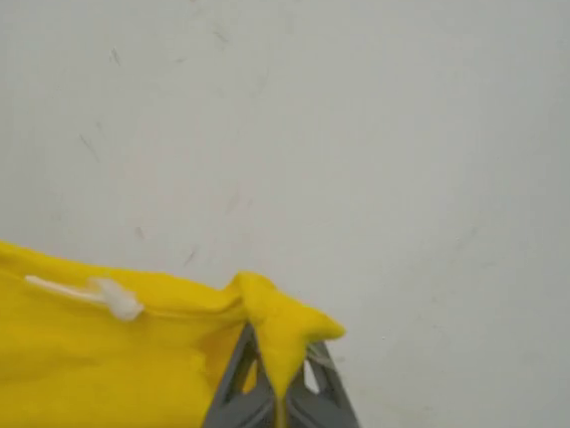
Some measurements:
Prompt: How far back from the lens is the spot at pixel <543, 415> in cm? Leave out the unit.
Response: 47.1

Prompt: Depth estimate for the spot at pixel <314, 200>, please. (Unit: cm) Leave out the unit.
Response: 48.6

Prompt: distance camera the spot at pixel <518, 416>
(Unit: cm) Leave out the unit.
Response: 47.7

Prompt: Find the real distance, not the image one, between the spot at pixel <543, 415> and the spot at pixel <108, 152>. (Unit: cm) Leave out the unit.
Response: 51.6

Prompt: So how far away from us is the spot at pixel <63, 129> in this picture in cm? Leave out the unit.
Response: 53.1

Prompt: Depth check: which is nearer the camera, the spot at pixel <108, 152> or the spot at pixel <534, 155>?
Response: spot at pixel <534, 155>

